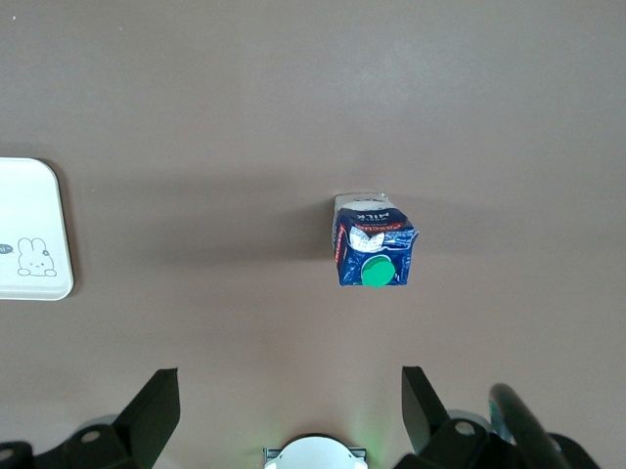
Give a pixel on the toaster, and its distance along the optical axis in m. no toaster visible
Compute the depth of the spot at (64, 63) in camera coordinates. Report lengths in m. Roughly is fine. 0.50
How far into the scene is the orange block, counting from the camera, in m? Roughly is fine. no orange block in view
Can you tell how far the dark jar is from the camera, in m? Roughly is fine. not found
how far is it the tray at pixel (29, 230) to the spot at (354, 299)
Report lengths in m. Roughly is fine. 0.50
